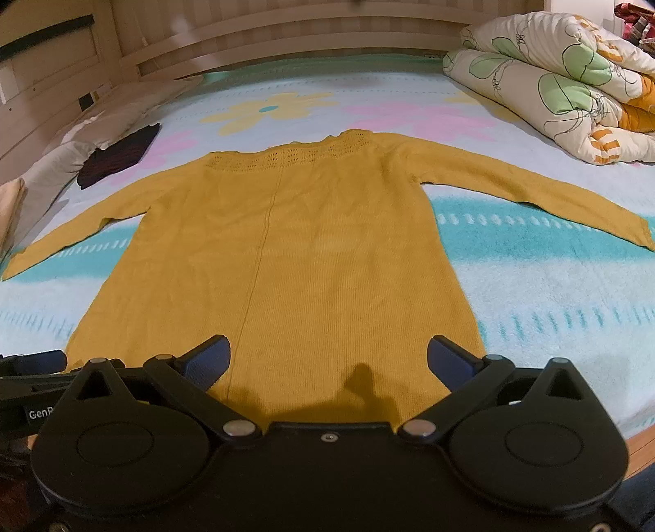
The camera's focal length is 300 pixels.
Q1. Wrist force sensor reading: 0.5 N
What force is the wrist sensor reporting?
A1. 0.5 N

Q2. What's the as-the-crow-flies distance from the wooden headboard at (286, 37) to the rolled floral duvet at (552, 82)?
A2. 990 mm

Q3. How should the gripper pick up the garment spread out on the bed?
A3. Pinch the fabric gently at an edge and lift slowly so the knit doesn't stretch or snag.

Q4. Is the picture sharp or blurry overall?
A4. Mostly sharp.

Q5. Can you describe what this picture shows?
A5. A mustard-yellow long-sleeved knit top lies spread out on a bed with a colourful cover, with a folded leaf-patterned duvet behind it and a black gripper in front.

